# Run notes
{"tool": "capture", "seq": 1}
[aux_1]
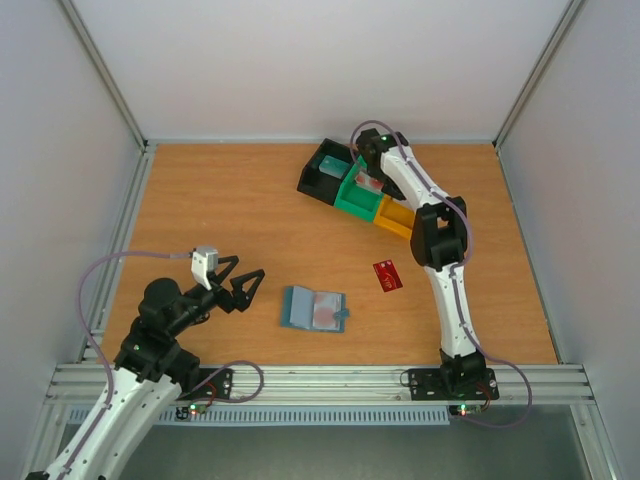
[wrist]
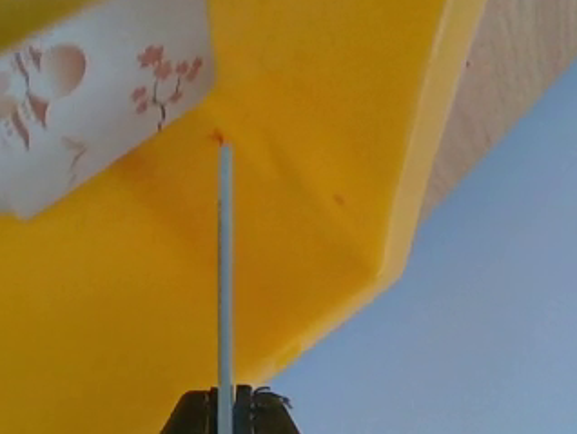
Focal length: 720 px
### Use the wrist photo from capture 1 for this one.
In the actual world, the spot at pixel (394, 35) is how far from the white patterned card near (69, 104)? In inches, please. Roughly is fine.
3 in

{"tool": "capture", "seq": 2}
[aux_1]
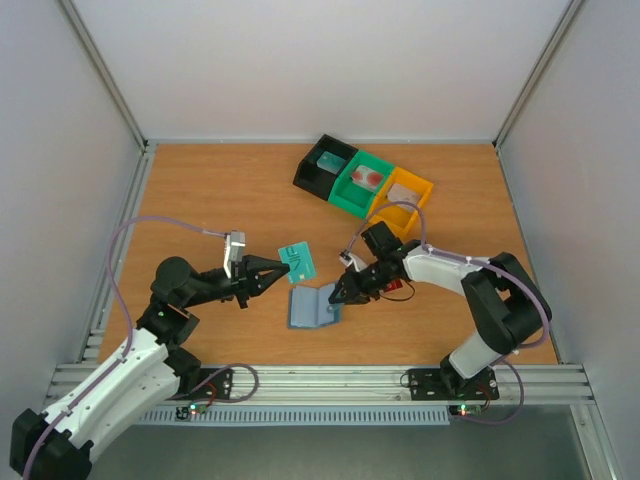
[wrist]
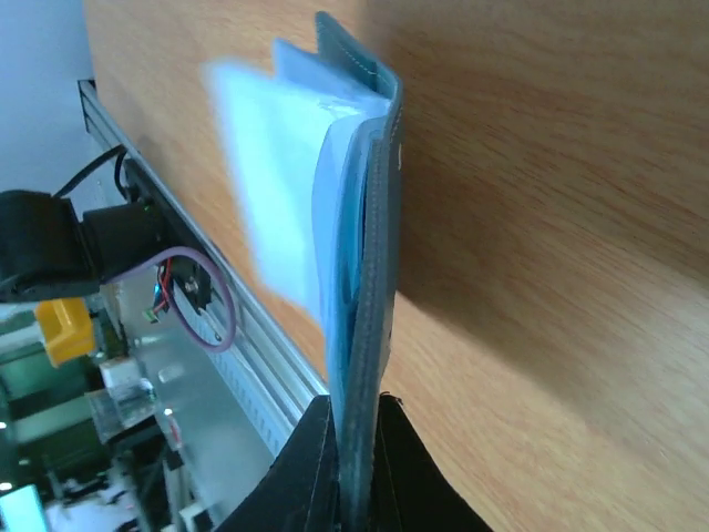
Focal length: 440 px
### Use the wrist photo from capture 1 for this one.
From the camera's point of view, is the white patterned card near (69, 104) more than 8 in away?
No

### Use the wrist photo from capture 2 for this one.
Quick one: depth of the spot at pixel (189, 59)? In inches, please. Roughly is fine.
11 in

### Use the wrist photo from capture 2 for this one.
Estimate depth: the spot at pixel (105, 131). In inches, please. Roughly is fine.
21 in

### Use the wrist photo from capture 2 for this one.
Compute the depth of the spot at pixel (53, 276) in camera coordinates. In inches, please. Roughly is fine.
13 in

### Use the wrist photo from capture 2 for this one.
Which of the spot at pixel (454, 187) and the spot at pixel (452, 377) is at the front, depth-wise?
The spot at pixel (454, 187)

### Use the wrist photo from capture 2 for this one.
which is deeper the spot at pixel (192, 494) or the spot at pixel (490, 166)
The spot at pixel (192, 494)

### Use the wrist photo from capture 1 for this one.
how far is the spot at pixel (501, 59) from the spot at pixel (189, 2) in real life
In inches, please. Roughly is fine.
9 in

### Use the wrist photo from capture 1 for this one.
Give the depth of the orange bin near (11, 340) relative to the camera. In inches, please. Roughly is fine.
6 in

